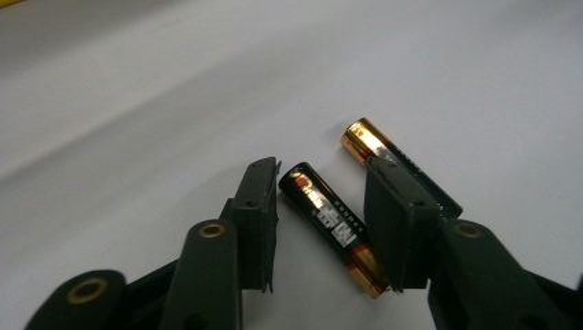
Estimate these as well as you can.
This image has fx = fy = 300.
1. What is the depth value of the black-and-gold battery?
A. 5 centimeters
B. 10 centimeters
B. 10 centimeters
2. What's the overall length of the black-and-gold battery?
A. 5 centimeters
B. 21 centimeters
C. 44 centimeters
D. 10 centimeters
A. 5 centimeters
